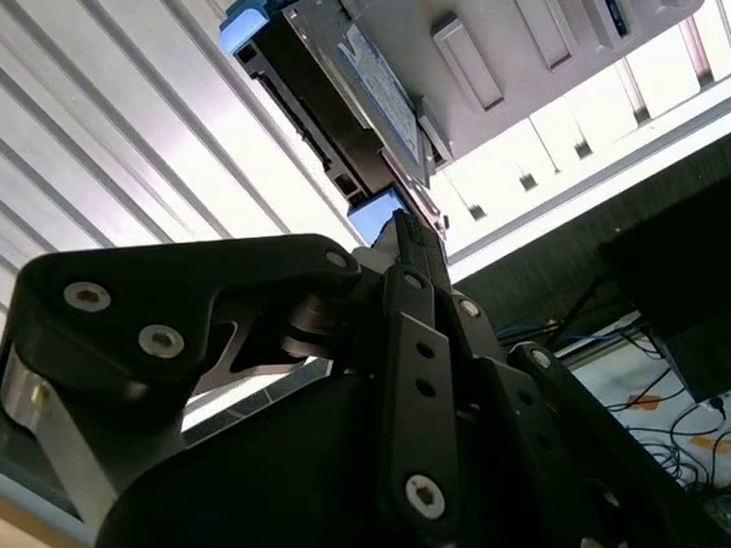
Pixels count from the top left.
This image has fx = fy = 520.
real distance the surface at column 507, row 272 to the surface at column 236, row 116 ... 43.2 in
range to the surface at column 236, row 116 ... 13.1 in
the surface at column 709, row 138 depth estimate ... 12.8 in
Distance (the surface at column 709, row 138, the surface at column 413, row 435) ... 13.8 in
